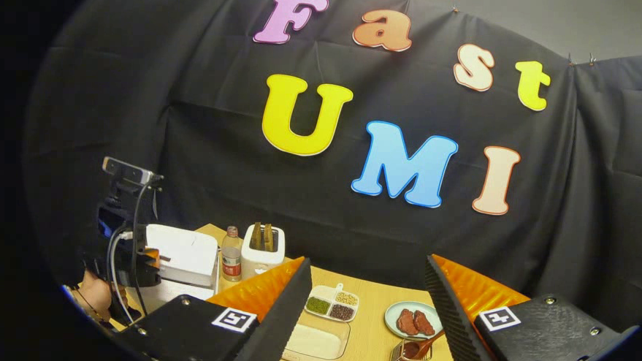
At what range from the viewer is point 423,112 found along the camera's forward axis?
747mm

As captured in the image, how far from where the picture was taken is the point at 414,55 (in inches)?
28.18

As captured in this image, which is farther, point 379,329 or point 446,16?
point 446,16

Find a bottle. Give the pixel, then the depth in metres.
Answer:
[231, 254], 0.611 metres

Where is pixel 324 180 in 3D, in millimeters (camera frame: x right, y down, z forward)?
(13, -1, 864)

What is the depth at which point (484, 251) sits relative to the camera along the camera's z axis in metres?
0.745

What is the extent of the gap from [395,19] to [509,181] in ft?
2.894

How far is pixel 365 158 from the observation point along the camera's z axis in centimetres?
82.5

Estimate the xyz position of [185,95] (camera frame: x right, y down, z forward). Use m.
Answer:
(-0.619, -0.391, 0.840)

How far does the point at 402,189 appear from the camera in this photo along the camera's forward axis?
81.6 cm

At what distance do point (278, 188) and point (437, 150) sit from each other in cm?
61.7

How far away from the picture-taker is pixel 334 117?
31.50 inches

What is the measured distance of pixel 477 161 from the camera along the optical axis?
72.6 centimetres

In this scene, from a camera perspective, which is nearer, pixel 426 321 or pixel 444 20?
pixel 426 321

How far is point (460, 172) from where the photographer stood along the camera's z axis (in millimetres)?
749

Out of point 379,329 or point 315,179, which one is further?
point 315,179

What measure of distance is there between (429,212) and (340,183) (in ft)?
1.167

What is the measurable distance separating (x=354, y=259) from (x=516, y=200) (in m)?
0.717
